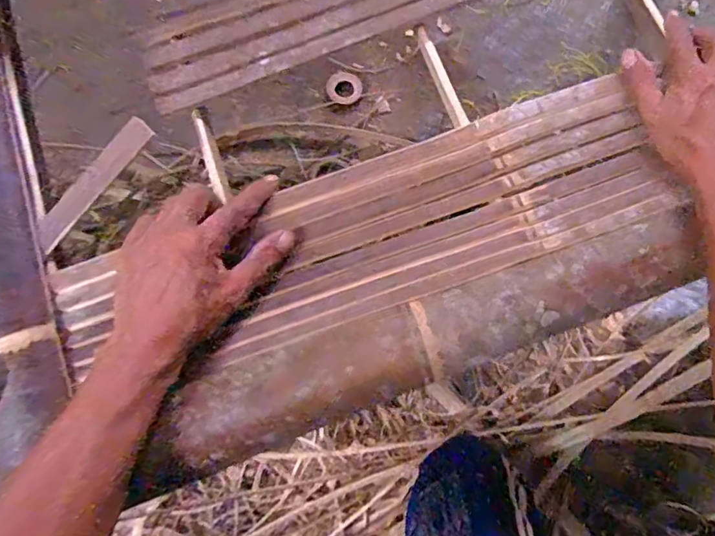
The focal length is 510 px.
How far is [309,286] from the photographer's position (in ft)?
1.475

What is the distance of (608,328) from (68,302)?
0.668 meters

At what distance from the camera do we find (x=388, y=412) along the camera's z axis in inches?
29.87

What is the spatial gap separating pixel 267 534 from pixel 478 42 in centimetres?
88.4

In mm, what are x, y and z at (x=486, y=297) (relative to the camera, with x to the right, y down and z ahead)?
(109, 24, 414)

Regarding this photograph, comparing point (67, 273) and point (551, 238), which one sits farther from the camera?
point (67, 273)

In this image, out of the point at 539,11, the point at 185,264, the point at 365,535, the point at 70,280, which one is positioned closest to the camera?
the point at 185,264

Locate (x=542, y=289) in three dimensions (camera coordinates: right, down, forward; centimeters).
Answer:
(15.5, 1.8, 40.3)

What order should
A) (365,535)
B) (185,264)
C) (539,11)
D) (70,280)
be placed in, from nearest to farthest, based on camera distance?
(185,264)
(70,280)
(365,535)
(539,11)

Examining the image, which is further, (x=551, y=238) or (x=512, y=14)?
(x=512, y=14)

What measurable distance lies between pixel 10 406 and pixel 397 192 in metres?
0.339

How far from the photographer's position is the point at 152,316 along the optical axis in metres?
0.408

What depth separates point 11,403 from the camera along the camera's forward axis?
17.95 inches

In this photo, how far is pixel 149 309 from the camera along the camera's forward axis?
41.4cm

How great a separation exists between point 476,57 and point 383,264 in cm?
68.6

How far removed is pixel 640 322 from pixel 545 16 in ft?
1.958

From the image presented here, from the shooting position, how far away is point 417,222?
45.0 centimetres

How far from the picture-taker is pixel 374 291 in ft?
1.437

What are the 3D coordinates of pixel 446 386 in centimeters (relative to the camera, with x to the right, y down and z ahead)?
(13.8, 17.4, 75.9)

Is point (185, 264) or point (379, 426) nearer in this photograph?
point (185, 264)

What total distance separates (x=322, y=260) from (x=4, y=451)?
26.4 cm

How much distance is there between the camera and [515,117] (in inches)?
17.27

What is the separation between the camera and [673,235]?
39.1 centimetres
